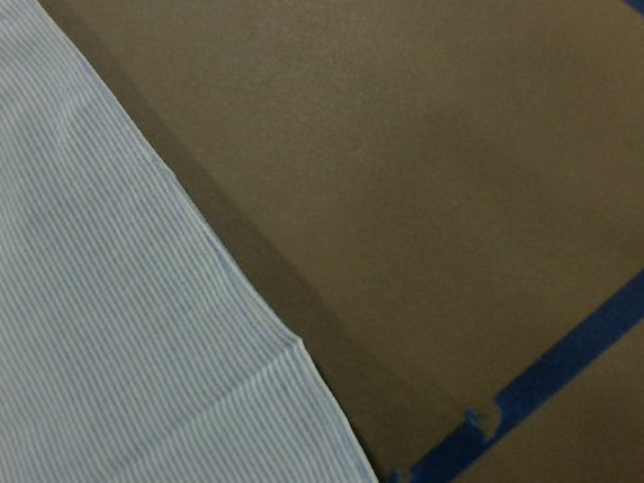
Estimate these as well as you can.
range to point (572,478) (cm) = 16.5
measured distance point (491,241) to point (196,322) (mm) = 99
